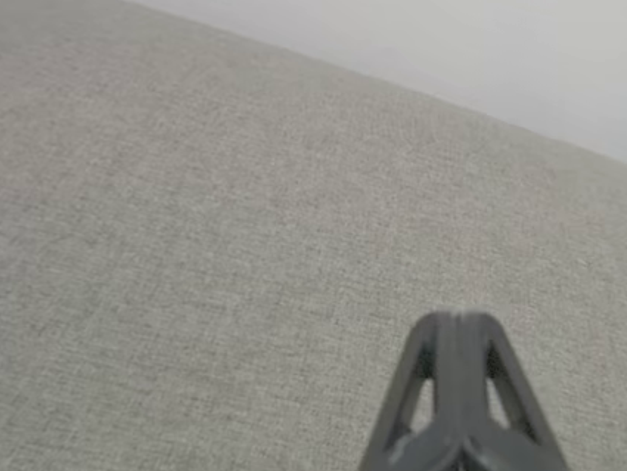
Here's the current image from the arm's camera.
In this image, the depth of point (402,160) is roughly 36.7 centimetres.
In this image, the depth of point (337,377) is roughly 24.5 centimetres.
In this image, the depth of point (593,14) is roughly 56.7 centimetres.
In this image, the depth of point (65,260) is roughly 26.8 centimetres.
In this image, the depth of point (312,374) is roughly 24.4 centimetres.
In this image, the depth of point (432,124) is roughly 42.4 centimetres.
